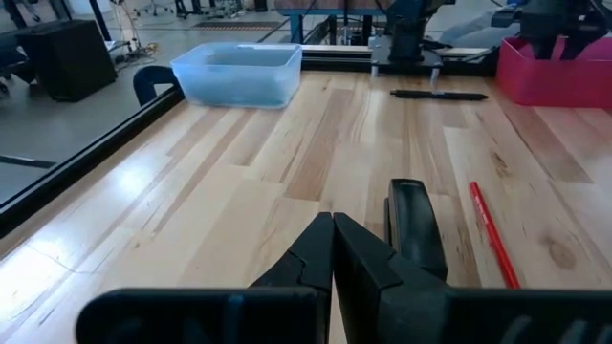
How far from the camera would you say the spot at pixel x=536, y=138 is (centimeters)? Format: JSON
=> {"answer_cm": 38.2}
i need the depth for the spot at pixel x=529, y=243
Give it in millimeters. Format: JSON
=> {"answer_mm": 253}
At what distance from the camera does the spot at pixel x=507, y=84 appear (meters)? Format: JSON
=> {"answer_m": 0.485}
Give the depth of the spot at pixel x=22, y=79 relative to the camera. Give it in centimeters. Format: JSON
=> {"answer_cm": 296.6}
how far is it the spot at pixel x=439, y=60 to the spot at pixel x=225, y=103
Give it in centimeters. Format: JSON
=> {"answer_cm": 38.6}
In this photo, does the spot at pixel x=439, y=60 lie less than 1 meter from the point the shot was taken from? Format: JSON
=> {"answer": true}
